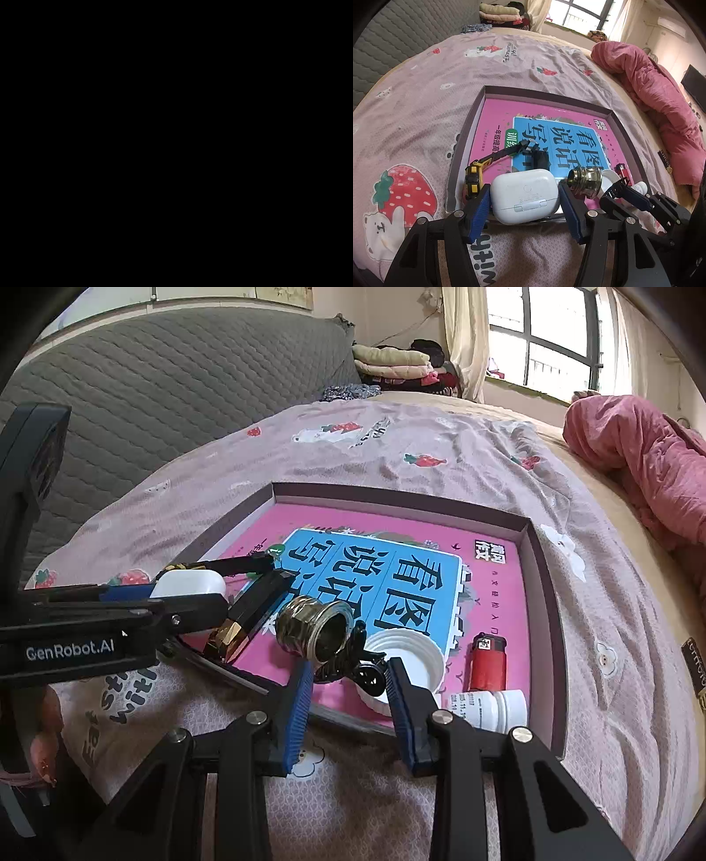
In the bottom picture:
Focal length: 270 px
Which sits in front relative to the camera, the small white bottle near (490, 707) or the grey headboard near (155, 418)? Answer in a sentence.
The nearer one is the small white bottle.
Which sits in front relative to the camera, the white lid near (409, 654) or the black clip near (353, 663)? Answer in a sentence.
The nearer one is the black clip.
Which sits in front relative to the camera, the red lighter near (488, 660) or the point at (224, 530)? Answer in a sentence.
The nearer one is the red lighter near (488, 660).
